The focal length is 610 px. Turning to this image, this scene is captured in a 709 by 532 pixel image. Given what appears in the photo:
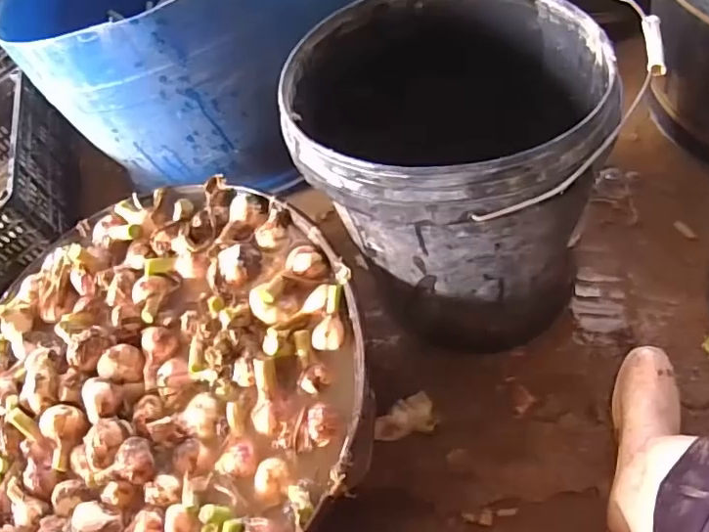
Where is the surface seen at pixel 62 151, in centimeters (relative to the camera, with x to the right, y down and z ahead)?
(-62.7, -27.7, 120.4)

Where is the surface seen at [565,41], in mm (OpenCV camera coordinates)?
(219, -250, 595)

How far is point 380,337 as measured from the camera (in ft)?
2.70

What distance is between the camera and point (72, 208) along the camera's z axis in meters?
1.15

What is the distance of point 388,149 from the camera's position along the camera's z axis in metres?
0.72

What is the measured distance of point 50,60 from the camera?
730 mm

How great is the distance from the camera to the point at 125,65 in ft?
2.36

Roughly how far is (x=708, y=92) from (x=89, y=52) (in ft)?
2.73

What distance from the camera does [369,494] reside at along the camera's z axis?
70.4cm

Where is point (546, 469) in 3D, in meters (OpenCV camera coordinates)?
(0.237, 0.242, 0.684)

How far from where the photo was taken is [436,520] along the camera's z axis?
67.4 cm

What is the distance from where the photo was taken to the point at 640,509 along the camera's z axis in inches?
20.30

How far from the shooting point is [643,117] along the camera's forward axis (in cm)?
92.5
